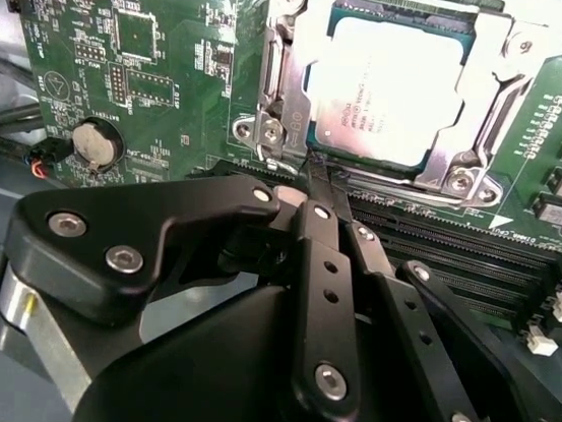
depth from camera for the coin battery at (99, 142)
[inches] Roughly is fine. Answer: 7 in
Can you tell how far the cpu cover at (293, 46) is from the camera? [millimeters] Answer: 129 mm
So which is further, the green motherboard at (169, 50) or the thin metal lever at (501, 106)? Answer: The green motherboard
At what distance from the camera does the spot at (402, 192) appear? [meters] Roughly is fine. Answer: 0.15 m
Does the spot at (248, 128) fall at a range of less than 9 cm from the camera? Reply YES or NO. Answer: NO
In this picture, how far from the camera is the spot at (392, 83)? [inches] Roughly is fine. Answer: 5 in
